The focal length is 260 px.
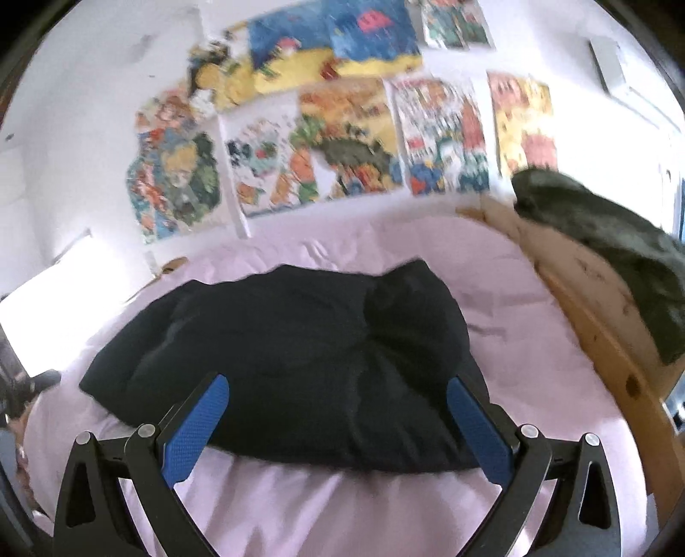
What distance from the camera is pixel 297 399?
7.20 inches

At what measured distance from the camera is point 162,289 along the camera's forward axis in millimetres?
551

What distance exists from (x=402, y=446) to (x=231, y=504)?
0.151 meters

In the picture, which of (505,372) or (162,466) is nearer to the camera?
(162,466)

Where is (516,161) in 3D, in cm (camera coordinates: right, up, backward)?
(56.3, 42.6, -60.7)

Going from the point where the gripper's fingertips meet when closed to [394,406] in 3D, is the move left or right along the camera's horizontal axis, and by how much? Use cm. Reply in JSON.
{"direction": "right", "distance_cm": 3.9}

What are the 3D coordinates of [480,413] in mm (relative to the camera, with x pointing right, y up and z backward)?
(50, -41, -75)

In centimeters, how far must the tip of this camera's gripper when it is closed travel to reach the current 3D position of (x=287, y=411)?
8.0

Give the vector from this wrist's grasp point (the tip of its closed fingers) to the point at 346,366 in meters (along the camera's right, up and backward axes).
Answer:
(0.004, -0.022, -0.079)

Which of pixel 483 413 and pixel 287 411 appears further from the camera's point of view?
pixel 287 411

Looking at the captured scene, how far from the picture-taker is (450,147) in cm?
63.2

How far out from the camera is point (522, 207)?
42.6cm

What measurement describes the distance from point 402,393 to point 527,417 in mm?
141

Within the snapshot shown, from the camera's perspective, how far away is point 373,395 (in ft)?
0.603

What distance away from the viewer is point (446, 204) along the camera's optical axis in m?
0.725

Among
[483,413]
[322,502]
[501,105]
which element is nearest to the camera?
[483,413]

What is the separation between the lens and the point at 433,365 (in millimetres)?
194

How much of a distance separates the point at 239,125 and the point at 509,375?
900 millimetres

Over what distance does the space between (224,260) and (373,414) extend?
0.610 m

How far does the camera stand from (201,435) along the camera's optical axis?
7.8cm

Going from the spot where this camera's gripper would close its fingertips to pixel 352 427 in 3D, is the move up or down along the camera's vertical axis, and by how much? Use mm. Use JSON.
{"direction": "down", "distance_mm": 56}

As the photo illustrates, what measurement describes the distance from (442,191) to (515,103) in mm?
417

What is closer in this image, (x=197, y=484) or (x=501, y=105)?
(x=197, y=484)

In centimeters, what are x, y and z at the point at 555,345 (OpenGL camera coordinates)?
(27.2, -6.3, -24.3)

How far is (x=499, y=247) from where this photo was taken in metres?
0.418

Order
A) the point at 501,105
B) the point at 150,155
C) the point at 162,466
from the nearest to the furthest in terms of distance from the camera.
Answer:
the point at 162,466, the point at 501,105, the point at 150,155

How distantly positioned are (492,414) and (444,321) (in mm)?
169
